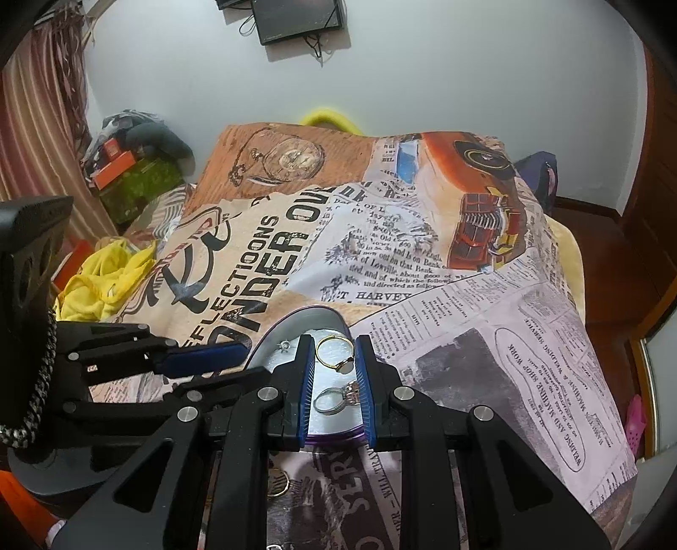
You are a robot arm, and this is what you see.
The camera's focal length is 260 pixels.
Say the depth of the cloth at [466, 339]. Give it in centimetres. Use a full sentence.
The distance between the lens and the cloth at [466, 339] is 17.4 cm.

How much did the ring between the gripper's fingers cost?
I can't tell the ring's price from the photo.

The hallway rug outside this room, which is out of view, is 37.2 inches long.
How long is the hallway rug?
37.2 inches

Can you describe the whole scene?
A black gripper is in front of a bed covered with a newspaper-print sheet, with a gold-coloured ring at its fingertips. A small container with more rings sits on the bed behind the fingers. The room has pale walls, a striped curtain on the left and dark wood on the right.

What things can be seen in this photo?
Gripper, rings, small container, bed, printed sheet, yellow cloth, curtain, wall-mounted screen, door

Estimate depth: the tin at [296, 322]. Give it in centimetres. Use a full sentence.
The distance between the lens and the tin at [296, 322] is 19.2 cm.

